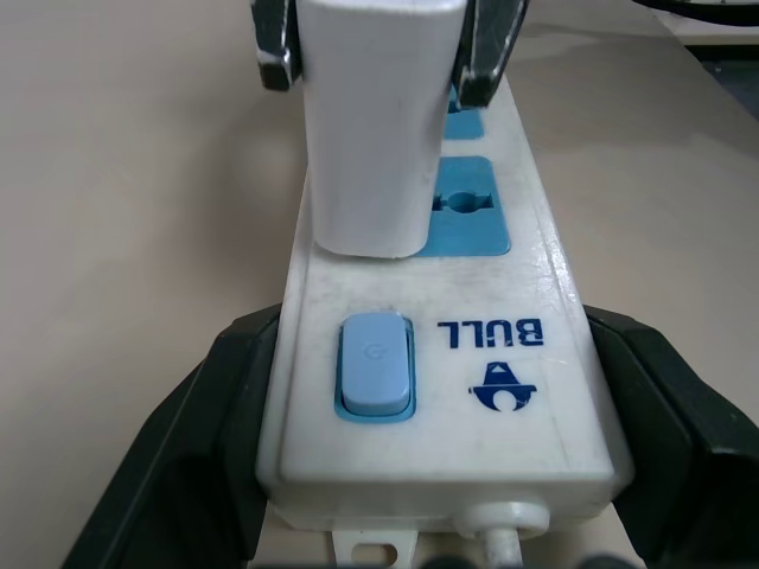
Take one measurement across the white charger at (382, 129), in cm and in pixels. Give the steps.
Real size ≈ 2.2 cm
Edges: (306, 129), (442, 129)
Size in pixels = 442 - 306 = 136 px
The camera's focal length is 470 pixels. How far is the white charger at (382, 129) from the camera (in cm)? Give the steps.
Distance = focal length × real size / size in pixels = 470 × 2.2 / 136 = 7.6 cm
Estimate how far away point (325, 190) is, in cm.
8.3
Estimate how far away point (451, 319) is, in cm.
8.6
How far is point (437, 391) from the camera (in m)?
0.077
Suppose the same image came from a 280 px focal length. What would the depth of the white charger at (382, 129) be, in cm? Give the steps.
Distance = focal length × real size / size in pixels = 280 × 2.2 / 136 = 4.5 cm
